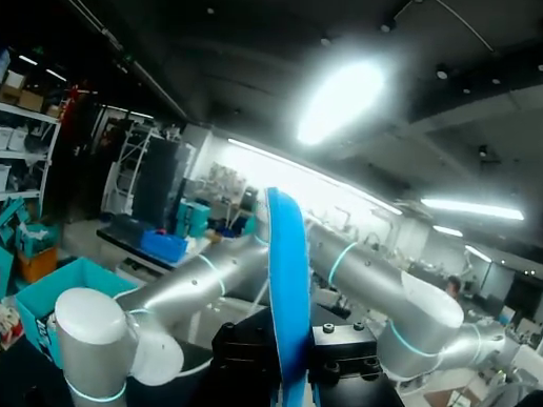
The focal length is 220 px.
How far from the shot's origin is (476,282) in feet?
11.17

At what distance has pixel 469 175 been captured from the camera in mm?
2663

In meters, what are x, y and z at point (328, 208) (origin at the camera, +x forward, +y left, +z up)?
(5.627, -1.480, -0.127)

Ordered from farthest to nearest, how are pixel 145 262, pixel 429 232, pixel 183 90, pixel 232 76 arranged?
1. pixel 429 232
2. pixel 183 90
3. pixel 232 76
4. pixel 145 262

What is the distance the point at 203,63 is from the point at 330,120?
8.851 ft

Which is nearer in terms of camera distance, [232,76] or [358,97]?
[358,97]

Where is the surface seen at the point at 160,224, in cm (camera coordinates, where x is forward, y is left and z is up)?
(169.3, 93.2, -15.6)

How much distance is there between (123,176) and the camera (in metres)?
3.63

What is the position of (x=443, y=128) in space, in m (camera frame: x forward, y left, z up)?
(2.517, -2.571, 1.236)

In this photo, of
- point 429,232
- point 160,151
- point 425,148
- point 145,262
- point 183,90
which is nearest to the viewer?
point 145,262

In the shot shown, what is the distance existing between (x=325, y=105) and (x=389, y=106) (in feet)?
3.16

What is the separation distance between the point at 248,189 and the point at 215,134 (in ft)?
6.34

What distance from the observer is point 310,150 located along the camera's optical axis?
5.68 meters

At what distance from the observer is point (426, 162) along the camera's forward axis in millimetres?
3592

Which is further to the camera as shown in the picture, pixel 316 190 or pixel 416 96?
pixel 316 190

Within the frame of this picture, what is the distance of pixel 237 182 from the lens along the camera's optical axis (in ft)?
19.95

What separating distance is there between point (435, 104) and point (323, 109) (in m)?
1.49

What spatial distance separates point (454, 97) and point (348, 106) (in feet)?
4.28

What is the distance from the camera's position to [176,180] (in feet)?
5.88

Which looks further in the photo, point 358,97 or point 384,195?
point 384,195

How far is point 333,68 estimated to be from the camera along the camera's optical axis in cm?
245.2

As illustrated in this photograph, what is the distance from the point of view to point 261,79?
11.618 feet

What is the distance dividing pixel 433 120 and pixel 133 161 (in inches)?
194.13
